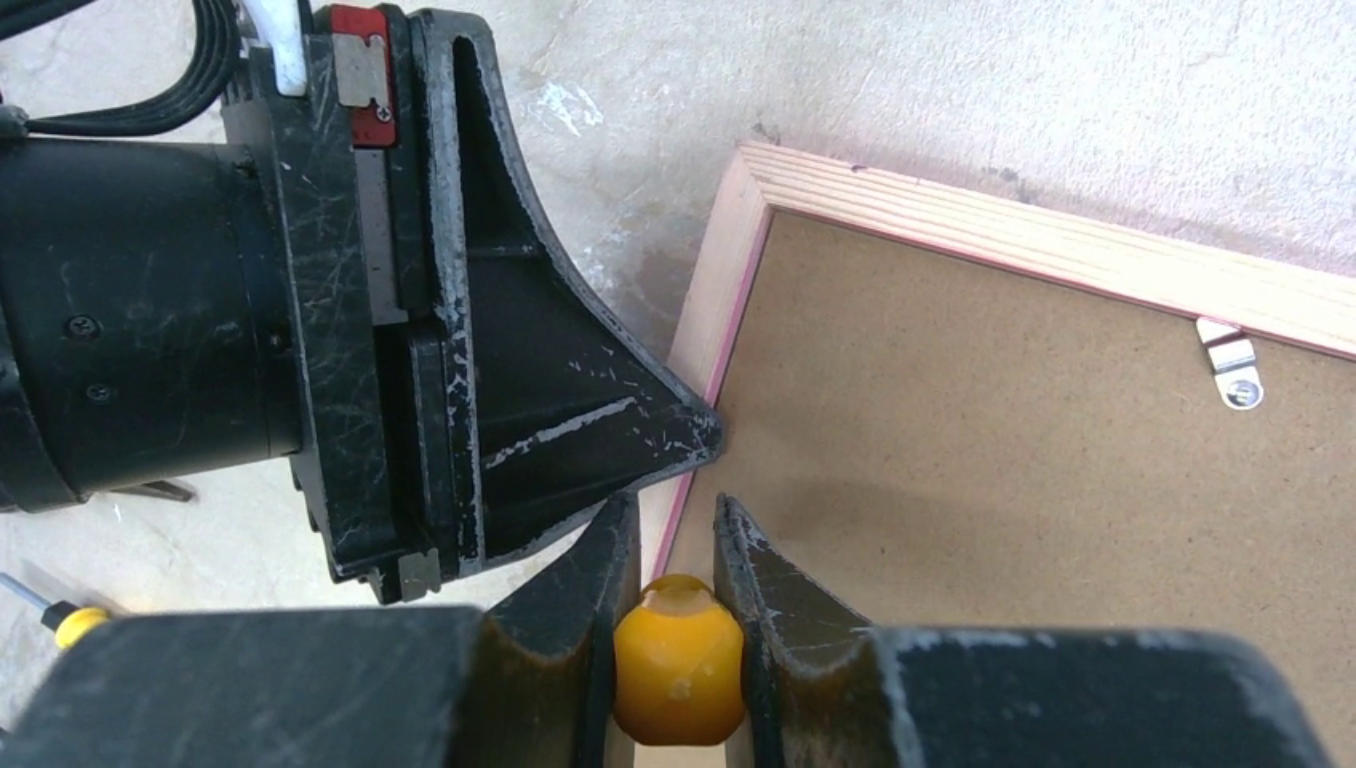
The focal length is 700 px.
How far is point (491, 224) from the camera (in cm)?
12.5
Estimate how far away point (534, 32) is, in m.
0.223
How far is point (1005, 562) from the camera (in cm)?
16.9
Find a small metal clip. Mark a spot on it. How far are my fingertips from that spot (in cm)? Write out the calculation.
Where the fingertips would meet: pixel (681, 517), depth ≈ 14.8 cm
Small metal clip: pixel (1230, 352), depth ≈ 14.8 cm
Ahead = object depth - fingertip depth = 14.8 - 14.8 = 0.0 cm
Right of the fingertips ≈ 11.8 cm
Down from the fingertips ≈ -3.5 cm
Distance = sqrt(ahead^2 + right^2 + down^2) = sqrt(0.0^2 + 11.8^2 + (-3.5)^2) = 12.3 cm
